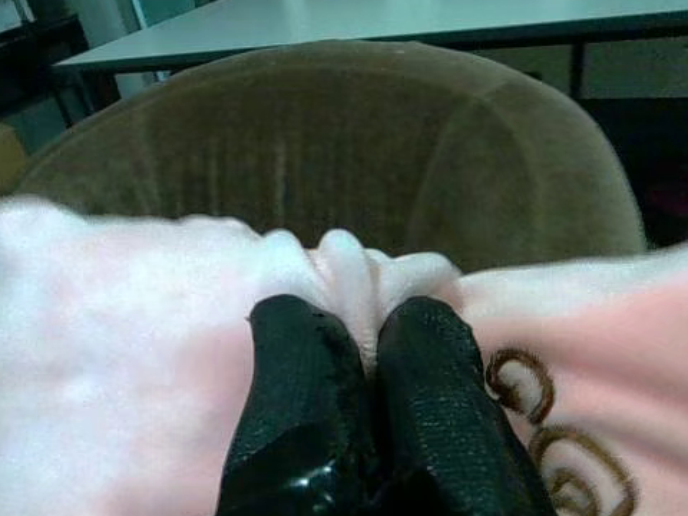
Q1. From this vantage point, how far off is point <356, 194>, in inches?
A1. 26.0 inches

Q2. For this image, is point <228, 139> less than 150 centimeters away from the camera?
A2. yes

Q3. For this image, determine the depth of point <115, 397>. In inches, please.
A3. 4.5 inches

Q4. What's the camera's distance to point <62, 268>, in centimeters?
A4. 13.2 centimeters

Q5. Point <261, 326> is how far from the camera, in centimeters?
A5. 8.2 centimeters

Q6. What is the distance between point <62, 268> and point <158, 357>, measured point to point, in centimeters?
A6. 3.9 centimeters

